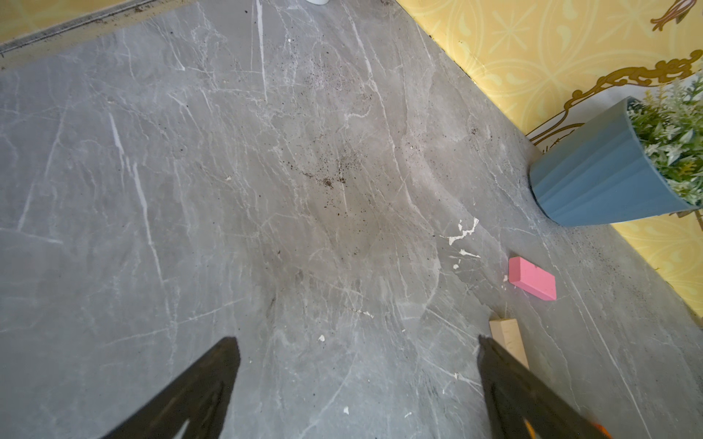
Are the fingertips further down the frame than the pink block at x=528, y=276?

Yes.

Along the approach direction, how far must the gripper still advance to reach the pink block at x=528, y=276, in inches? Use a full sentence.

The along-axis distance from the fingertips to the pink block at x=528, y=276 works out to 6.2 inches.

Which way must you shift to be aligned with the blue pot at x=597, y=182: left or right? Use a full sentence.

Relative to the end effector, the blue pot at x=597, y=182 falls on the right.

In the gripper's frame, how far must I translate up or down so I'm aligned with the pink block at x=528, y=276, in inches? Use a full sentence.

For the arm to point straight at the pink block at x=528, y=276, its up/down shift in the gripper's frame is 4.0 inches down.

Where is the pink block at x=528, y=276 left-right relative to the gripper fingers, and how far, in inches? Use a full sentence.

The sideways correction needed to align the end effector with the pink block at x=528, y=276 is 7.9 inches to the right.

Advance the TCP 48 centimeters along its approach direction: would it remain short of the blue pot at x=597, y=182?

no

